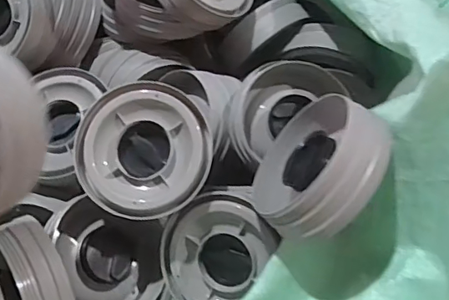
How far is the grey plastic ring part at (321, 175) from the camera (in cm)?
54.5
